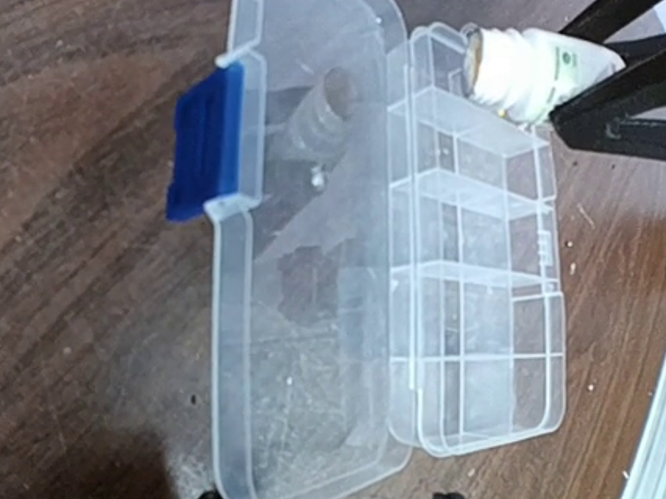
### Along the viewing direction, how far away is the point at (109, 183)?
4.1 inches

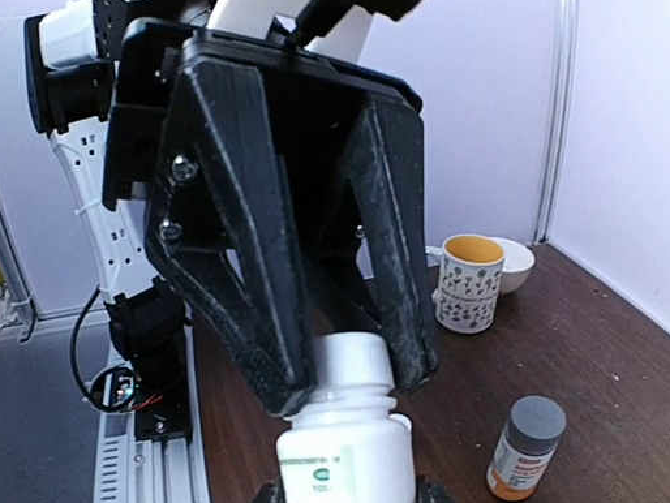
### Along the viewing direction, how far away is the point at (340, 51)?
5.4 inches

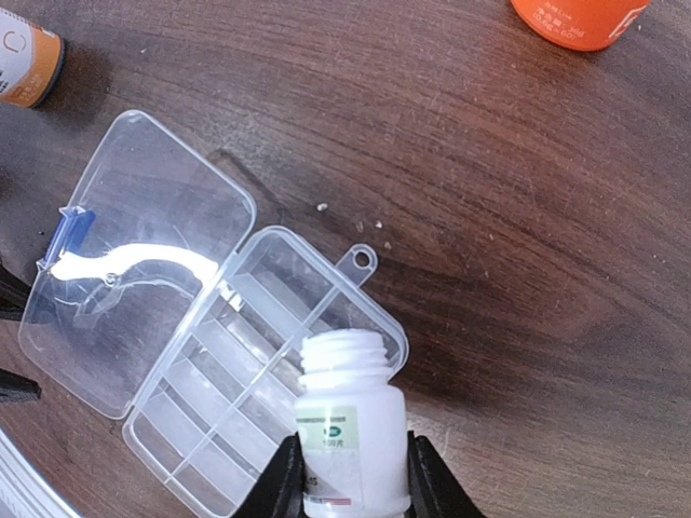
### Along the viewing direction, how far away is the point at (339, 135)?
5.1 inches

